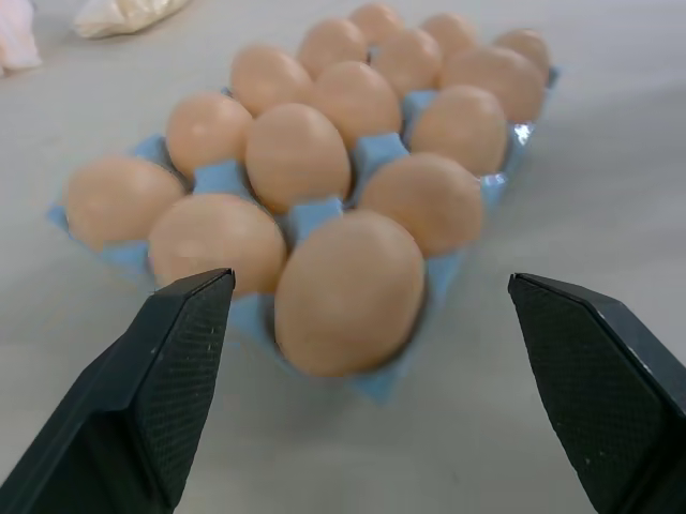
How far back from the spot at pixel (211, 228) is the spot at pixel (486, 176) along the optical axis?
4 cm

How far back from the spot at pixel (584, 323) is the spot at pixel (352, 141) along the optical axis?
10 cm

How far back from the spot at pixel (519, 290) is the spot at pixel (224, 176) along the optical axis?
6 cm

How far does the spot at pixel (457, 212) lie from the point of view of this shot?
13 cm

